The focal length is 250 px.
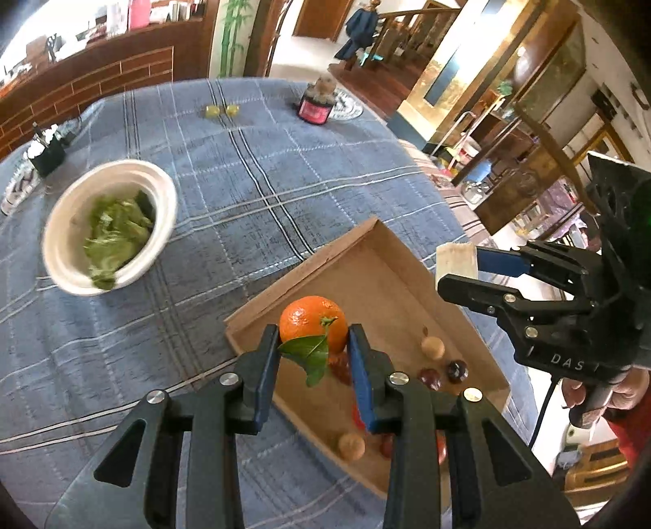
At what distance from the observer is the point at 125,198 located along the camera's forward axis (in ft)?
0.64

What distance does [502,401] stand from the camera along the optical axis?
22.3cm

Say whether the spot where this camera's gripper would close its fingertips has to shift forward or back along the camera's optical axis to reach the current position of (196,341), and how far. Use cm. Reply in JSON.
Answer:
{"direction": "forward", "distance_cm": 6.9}

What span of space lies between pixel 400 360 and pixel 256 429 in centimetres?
21.9

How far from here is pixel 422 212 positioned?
362 mm

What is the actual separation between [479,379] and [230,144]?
18.90 inches

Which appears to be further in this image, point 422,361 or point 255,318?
point 422,361

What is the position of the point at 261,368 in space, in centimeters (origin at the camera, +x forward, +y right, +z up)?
(8.5, -1.9, -3.7)

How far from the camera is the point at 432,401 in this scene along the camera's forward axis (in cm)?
6.9

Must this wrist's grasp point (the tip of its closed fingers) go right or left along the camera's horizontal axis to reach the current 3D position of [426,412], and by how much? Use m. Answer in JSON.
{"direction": "right", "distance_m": 0.034}

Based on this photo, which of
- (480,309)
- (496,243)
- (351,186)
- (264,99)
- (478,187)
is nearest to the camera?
(480,309)

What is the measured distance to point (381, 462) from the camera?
18.9 centimetres

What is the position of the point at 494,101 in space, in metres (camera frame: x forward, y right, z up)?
(1.304, 1.482, 1.354)

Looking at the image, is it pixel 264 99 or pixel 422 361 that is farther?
pixel 264 99

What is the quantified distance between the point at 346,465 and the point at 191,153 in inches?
15.64

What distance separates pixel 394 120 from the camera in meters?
1.90

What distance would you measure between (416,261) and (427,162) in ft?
2.27

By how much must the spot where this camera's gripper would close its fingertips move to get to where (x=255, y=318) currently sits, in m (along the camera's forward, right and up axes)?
(0.091, -0.053, -0.013)

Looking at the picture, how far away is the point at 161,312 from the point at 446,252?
0.24 metres

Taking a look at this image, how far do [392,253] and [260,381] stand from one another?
0.24m

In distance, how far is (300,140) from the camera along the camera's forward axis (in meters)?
0.36

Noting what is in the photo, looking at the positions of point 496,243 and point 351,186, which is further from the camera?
point 496,243

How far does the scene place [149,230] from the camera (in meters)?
0.19

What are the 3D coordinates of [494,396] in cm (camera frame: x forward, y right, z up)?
(24.3, 25.0, -17.9)

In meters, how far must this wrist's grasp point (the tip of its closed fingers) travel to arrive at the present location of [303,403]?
0.11

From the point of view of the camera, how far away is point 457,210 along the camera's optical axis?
682 mm

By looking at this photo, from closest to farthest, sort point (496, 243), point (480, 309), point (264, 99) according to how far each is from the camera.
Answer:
point (480, 309) < point (264, 99) < point (496, 243)
